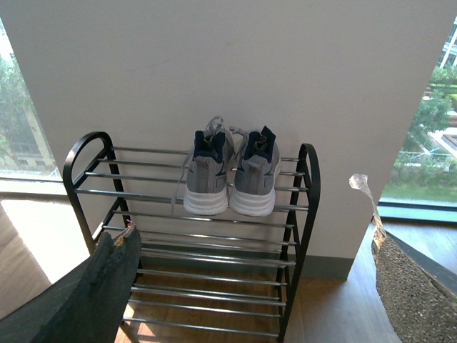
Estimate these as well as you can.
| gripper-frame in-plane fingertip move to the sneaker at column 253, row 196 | 3.5 cm to the right, 20.8 cm down |
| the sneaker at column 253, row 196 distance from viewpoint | 49.2 cm |
